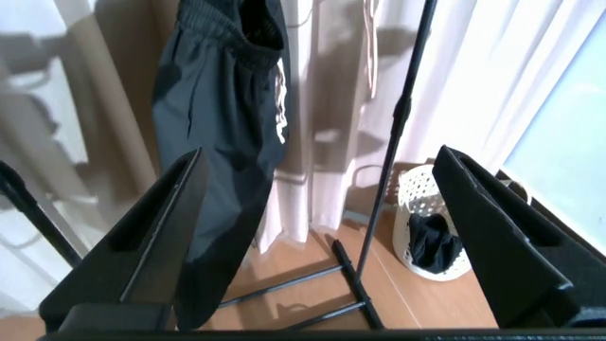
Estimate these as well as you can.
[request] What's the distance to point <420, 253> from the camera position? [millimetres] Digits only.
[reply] 1020
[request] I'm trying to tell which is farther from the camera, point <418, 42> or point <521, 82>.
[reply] point <521, 82>
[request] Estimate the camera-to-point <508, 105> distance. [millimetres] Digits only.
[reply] 1260
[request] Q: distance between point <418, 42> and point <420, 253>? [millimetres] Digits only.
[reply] 712
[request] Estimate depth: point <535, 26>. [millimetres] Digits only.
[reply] 1016
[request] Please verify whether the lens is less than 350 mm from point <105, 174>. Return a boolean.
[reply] false
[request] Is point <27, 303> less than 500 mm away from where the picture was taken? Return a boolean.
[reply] false
